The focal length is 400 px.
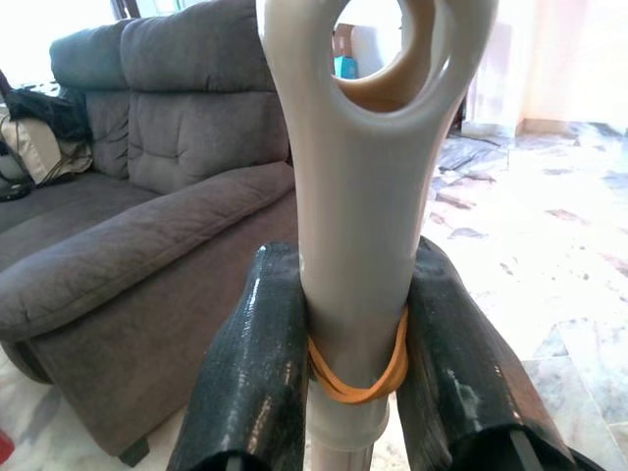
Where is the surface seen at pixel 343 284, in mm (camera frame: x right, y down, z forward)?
(4, 8, 65)

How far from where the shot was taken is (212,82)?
0.992m

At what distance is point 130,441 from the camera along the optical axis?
34.27 inches

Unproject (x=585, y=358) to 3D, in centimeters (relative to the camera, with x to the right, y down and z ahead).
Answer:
(69.0, 32.1, 102.5)

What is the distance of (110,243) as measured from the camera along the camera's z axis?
2.596ft

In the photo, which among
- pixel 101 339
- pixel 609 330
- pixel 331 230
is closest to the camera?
pixel 331 230

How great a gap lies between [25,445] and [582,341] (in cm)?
147.9

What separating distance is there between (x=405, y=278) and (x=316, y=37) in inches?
1.76

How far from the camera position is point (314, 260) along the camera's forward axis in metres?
0.065

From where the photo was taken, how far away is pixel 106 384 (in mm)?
795

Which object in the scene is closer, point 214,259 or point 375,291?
point 375,291

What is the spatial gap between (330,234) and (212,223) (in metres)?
0.826

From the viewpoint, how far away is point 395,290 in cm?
6.7

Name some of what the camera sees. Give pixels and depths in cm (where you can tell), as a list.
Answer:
- orange rubber band (356, 395)
- handle (363, 245): 6.1 cm

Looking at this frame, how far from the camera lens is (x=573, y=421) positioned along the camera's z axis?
887 millimetres

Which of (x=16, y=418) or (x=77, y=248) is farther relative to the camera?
(x=16, y=418)

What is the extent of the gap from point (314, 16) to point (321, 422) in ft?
0.267

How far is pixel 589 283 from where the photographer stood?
4.144 feet
